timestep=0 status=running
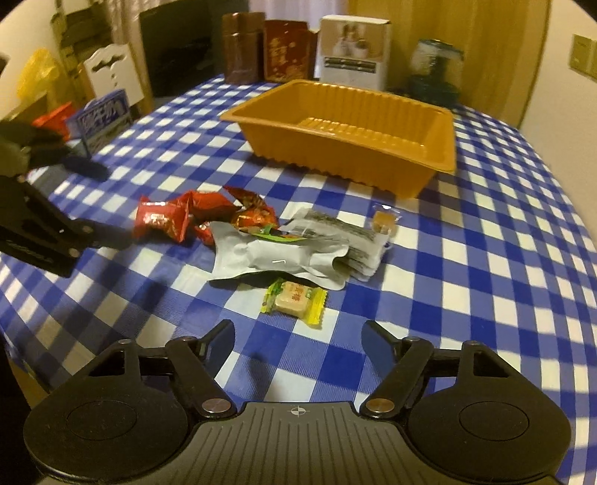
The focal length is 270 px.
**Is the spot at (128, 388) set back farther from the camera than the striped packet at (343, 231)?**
no

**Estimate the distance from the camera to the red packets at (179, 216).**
24.5 cm

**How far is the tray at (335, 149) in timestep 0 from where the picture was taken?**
27.9 cm

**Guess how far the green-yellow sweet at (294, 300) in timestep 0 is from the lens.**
20.0 cm

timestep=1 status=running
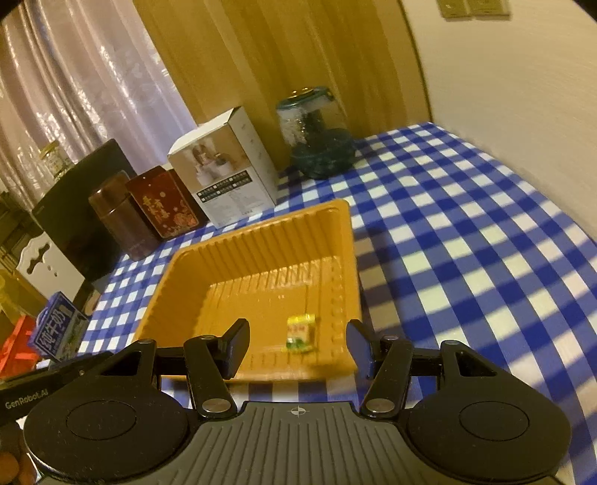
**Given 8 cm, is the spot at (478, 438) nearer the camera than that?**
yes

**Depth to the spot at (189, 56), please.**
42.3 cm

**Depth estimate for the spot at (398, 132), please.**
55.9 cm

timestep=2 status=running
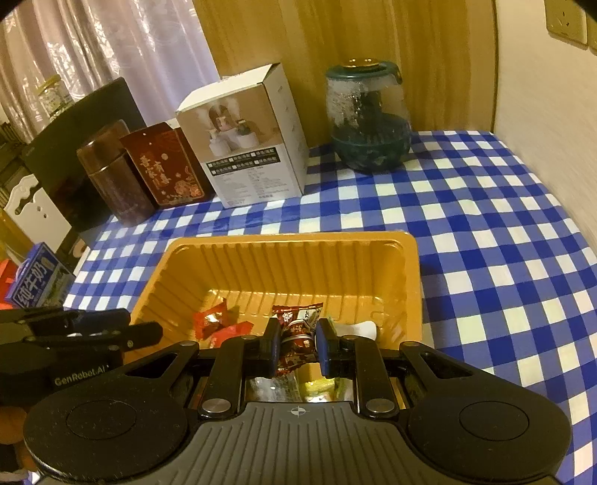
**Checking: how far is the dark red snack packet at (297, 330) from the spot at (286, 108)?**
34.0 cm

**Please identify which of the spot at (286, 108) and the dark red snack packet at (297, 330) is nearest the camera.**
the dark red snack packet at (297, 330)

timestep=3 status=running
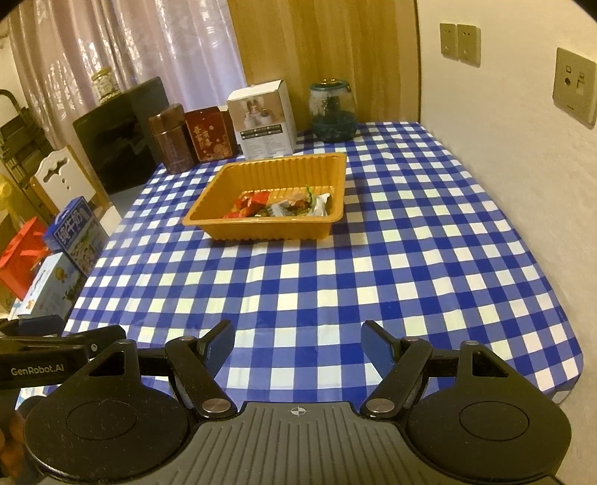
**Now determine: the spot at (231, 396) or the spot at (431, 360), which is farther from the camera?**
the spot at (231, 396)

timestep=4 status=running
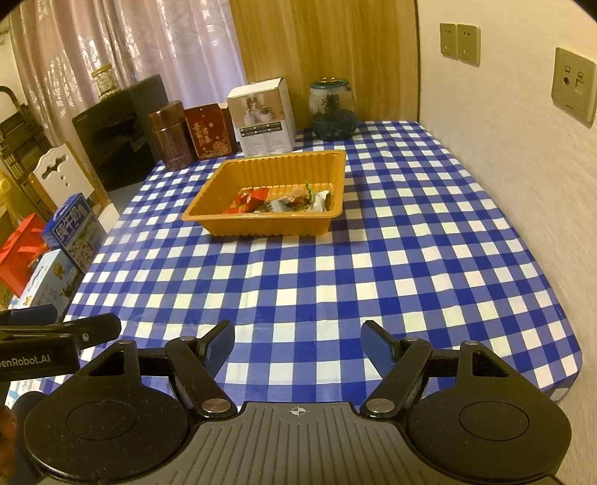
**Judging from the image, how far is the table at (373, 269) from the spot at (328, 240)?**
9.2 cm

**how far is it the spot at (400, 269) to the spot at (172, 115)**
69.1 cm

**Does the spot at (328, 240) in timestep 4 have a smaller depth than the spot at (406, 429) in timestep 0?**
no

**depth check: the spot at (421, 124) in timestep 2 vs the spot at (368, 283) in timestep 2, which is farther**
the spot at (421, 124) in timestep 2

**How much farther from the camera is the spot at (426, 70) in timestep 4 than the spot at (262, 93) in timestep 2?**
30.5 cm

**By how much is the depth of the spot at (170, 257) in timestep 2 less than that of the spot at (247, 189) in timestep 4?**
26.1 cm

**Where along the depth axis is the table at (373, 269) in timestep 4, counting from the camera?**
39.5 cm

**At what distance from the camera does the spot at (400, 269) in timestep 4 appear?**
38.5 cm

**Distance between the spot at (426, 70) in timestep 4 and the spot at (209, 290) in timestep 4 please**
78.7 cm

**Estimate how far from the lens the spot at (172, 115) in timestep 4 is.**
64.2 cm

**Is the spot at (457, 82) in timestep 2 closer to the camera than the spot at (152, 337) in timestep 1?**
no

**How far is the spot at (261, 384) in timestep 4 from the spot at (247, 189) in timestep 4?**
39.6 cm

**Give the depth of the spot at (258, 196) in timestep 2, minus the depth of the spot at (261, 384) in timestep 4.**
11.9 cm

